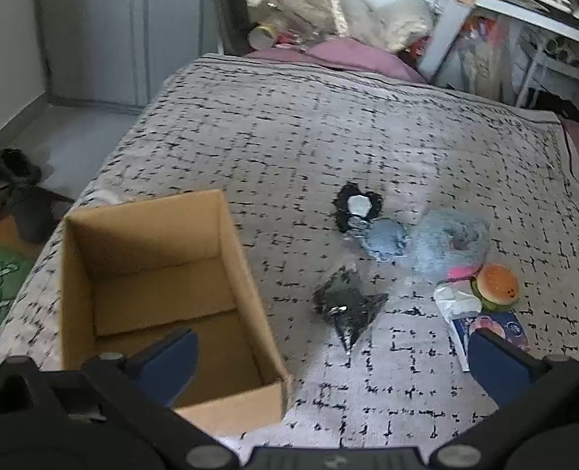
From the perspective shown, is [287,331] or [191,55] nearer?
[287,331]

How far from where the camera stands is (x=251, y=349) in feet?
1.25

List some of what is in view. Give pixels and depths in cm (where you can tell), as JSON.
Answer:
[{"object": "blue fluffy plush", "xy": [448, 243], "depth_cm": 41.2}, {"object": "burger plush", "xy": [498, 286], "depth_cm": 40.7}, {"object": "blue tissue pack", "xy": [497, 329]}, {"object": "grey patterned cover", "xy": [368, 123], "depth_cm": 68.5}]

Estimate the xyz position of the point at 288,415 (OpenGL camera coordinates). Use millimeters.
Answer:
(-3, -156, -349)

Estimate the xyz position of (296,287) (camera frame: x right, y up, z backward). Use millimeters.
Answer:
(7, -55, -449)

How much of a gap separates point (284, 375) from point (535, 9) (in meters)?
0.87

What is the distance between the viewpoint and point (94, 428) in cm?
6.4

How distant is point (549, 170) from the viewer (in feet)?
2.09

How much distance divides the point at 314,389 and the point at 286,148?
0.37 metres

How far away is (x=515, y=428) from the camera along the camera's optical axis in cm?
6.2

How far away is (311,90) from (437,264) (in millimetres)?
447

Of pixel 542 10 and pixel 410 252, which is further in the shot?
pixel 542 10

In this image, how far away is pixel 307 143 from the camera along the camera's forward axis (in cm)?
63.1

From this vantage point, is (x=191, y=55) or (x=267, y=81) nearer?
(x=267, y=81)

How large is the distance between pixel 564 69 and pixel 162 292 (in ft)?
3.89

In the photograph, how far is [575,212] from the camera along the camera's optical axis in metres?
0.56

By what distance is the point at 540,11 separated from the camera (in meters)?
0.70

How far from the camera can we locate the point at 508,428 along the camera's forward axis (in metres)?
0.06
